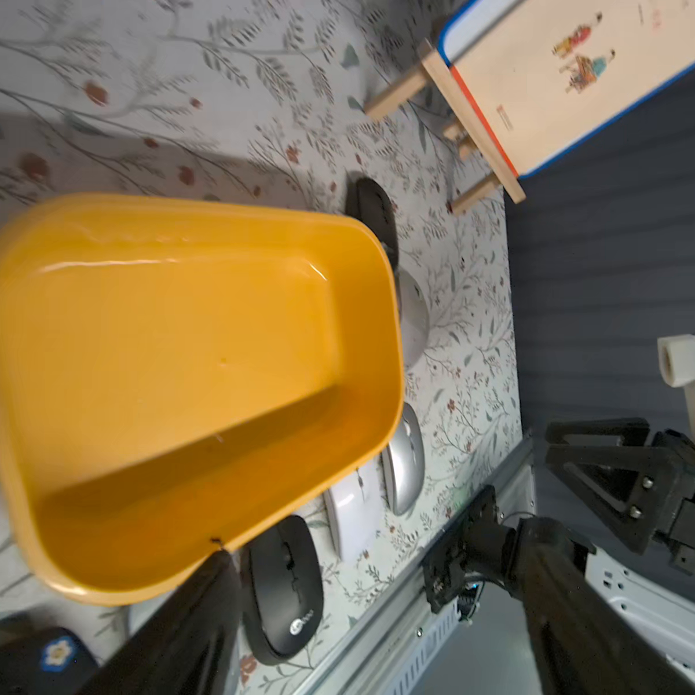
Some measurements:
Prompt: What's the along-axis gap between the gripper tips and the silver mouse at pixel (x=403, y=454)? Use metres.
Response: 0.245

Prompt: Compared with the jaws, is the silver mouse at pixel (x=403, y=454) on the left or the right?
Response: right

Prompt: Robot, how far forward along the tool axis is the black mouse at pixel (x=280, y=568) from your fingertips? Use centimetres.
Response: 11.5

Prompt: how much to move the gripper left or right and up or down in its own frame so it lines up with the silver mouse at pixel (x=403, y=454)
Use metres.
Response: right 0.027, down 0.182

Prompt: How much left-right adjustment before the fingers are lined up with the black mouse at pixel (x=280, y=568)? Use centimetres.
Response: left 6.7

